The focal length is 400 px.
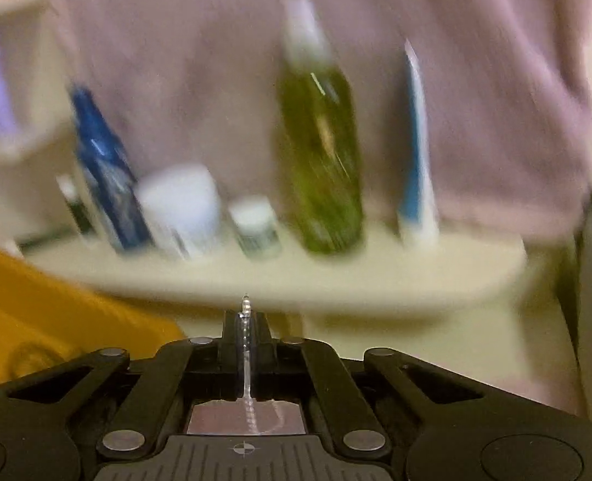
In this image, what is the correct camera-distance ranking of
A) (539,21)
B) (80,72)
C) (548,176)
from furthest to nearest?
(80,72), (548,176), (539,21)

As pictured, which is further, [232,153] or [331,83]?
[232,153]

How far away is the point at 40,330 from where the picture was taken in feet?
1.154

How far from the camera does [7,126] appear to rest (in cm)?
31.0

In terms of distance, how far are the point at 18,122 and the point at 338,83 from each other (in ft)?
1.011

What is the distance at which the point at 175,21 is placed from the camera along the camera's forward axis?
0.264 meters

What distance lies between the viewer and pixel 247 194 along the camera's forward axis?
34.0 cm

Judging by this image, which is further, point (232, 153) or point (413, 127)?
point (232, 153)

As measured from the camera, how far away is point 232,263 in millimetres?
317

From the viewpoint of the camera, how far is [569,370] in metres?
0.281

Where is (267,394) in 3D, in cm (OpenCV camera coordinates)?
(-0.6, 3.5, 8.9)

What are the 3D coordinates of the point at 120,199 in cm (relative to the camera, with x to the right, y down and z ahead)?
(-14.8, -3.4, 32.3)

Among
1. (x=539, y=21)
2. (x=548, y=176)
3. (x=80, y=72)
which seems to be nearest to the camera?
(x=539, y=21)

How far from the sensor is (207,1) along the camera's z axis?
251mm

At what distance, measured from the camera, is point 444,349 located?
33.8cm

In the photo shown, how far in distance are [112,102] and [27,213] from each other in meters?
0.205

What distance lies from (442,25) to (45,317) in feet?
1.384

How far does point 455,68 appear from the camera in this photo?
244 mm

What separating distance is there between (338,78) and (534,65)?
0.139m

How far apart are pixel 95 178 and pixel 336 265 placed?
0.684 feet

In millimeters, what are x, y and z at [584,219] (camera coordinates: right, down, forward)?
(240, -14, 276)

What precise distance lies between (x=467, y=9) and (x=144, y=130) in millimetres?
269

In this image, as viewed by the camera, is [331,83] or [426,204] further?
[426,204]
